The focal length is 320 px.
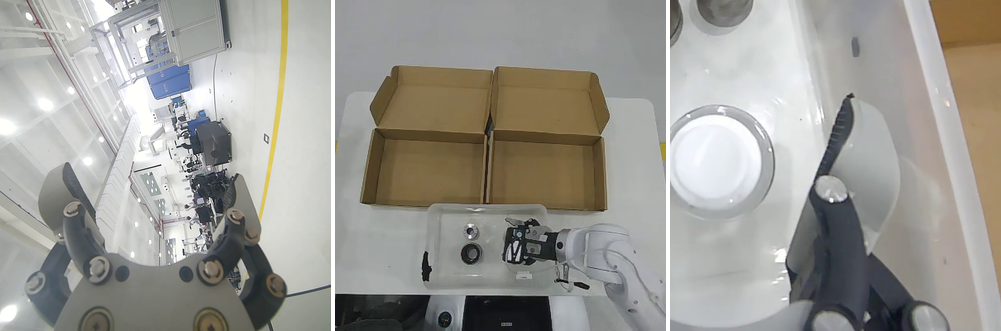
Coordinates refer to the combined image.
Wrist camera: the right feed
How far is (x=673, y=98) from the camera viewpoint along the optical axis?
0.589 ft

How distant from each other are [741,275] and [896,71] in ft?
0.48

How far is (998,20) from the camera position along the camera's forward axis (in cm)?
19.8

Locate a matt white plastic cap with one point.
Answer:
[717, 167]

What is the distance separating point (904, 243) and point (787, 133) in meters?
0.09

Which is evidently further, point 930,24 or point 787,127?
point 787,127

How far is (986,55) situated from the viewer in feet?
0.78

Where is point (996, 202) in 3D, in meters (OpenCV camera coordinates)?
(0.098, 0.022, 0.239)

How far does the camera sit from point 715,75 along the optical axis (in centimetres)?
18.8

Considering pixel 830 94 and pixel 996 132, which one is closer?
pixel 830 94

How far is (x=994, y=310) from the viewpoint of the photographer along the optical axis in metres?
0.12

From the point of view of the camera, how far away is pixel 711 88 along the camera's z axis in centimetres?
18.7

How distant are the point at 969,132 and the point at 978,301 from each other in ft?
0.44

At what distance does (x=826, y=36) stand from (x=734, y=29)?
0.196 feet

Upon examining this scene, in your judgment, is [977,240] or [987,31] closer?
[977,240]

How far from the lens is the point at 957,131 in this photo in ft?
0.40

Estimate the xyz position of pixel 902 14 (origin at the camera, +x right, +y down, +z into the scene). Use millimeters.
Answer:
(24, -55, 120)

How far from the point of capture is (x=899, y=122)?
0.458ft
